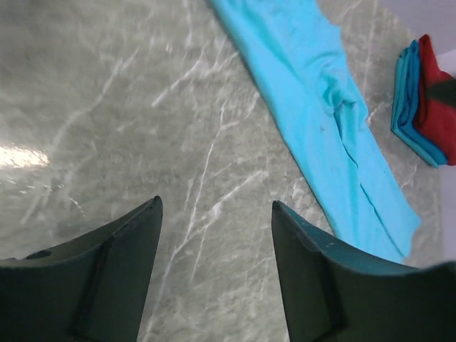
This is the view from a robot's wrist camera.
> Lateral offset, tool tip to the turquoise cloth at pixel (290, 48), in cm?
9.1 centimetres right
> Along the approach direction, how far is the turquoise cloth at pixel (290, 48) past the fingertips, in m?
0.302 metres
